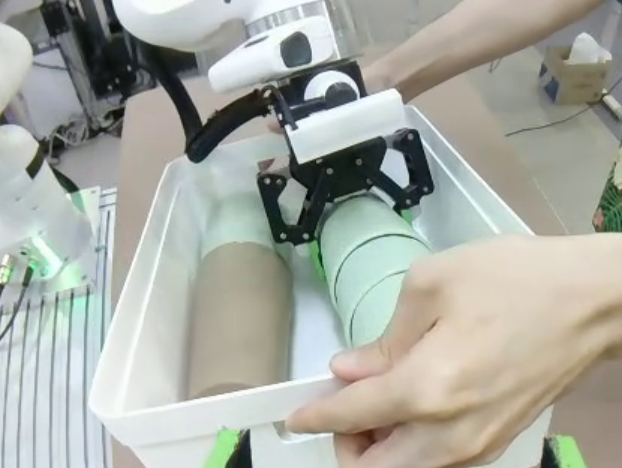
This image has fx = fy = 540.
1. Roughly how much farther back than the point at (466, 39) is the point at (35, 129) (m)? Number only.
1.86
2. If I'm looking through this camera, how far away is the point at (322, 159) (m)? Number only.
0.41
3. Camera-to-point at (15, 17) range (m)? Number only.
2.09
